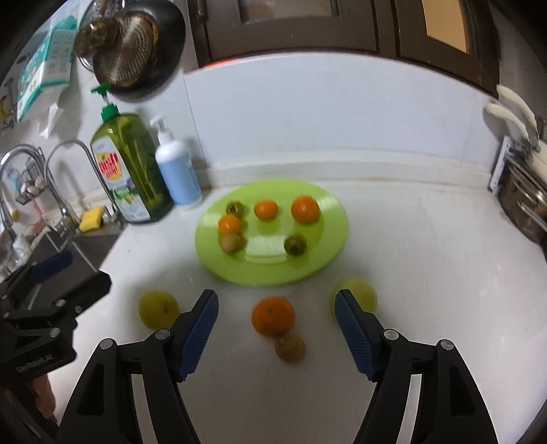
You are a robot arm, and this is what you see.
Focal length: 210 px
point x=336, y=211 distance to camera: 0.299m
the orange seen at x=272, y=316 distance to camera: 0.181m
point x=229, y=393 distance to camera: 0.155m
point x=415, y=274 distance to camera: 0.225m
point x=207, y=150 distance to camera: 0.386m
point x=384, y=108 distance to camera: 0.295m
